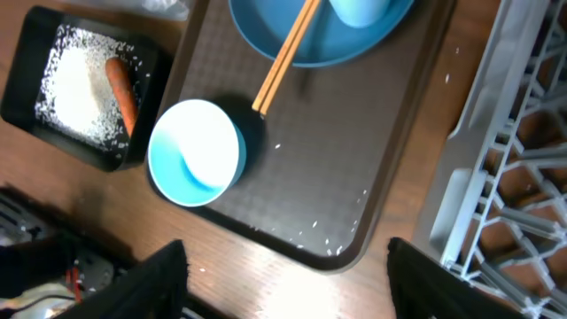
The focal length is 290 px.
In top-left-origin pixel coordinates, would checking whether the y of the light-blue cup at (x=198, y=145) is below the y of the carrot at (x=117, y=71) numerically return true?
No
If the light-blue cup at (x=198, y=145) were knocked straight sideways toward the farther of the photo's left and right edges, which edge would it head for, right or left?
Right
